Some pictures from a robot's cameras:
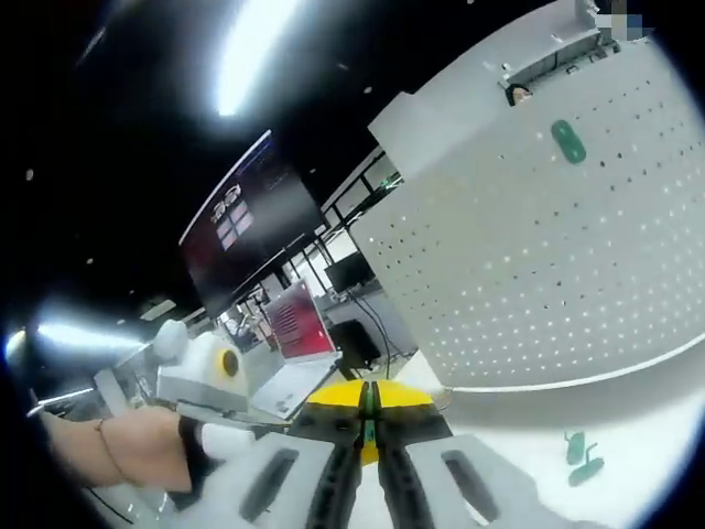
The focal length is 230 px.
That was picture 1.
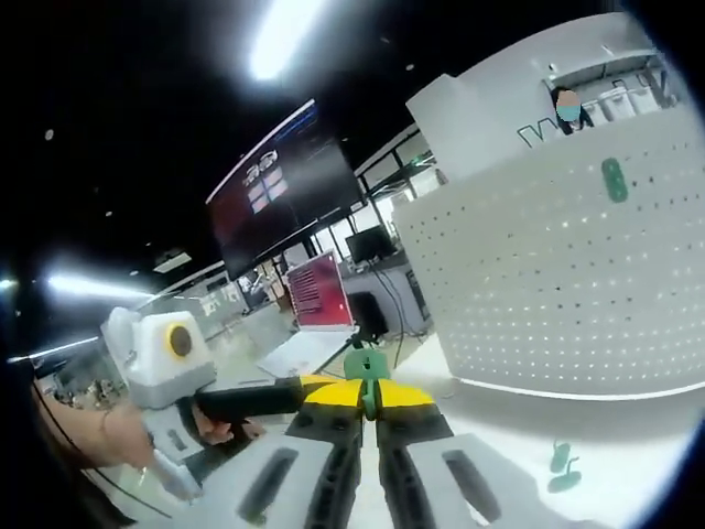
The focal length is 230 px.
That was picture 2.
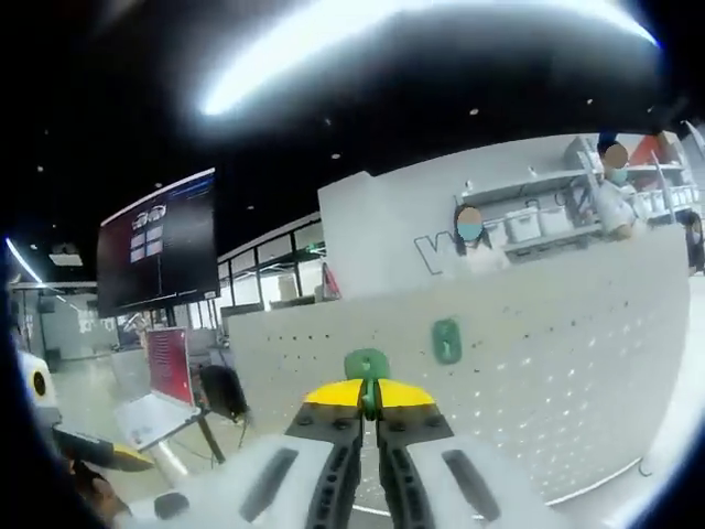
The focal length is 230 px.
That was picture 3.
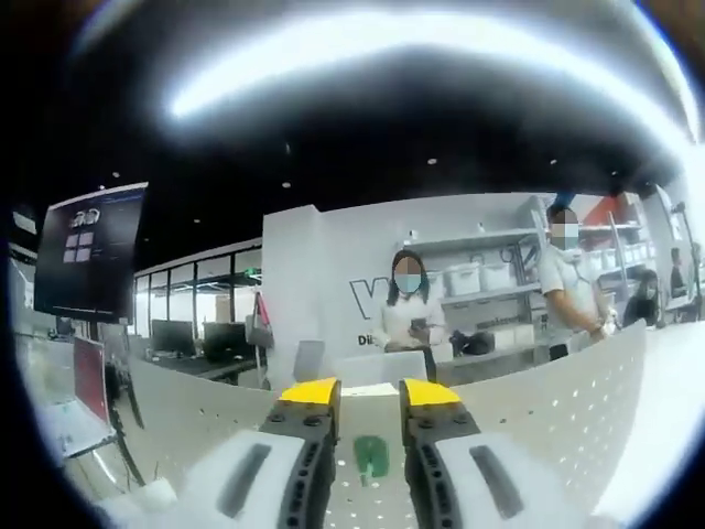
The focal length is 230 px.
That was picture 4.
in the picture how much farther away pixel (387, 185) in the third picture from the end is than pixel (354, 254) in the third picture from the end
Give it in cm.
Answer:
131.5 centimetres
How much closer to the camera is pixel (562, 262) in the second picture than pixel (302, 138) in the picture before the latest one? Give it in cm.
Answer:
181.3 centimetres
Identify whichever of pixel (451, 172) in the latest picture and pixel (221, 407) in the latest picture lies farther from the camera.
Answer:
pixel (451, 172) in the latest picture
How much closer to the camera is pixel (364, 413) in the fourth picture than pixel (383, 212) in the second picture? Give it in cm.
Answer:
451.1 centimetres
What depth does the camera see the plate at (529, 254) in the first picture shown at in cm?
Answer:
21.3 centimetres
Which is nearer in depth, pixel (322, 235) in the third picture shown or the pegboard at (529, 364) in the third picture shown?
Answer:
the pegboard at (529, 364) in the third picture shown
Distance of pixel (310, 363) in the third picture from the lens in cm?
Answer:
26.3 centimetres
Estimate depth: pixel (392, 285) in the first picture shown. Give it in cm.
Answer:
38.3 centimetres
